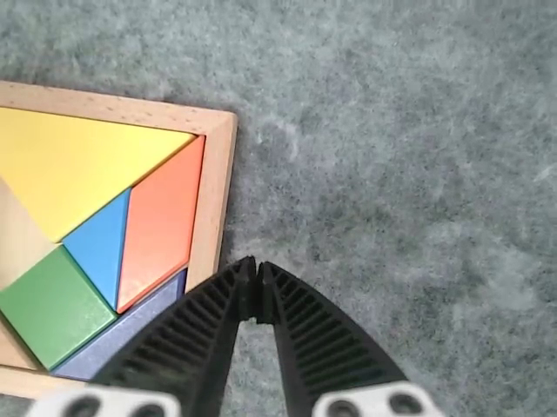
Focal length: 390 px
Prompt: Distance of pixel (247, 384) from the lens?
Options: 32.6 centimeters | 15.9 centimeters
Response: 15.9 centimeters

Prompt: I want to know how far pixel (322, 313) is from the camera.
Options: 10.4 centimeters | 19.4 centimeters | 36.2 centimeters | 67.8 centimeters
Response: 10.4 centimeters

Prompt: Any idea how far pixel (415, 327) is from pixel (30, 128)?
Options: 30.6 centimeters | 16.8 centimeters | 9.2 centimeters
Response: 16.8 centimeters

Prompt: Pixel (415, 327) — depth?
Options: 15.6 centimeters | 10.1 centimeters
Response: 15.6 centimeters

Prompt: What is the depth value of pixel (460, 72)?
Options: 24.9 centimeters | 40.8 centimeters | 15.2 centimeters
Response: 15.2 centimeters

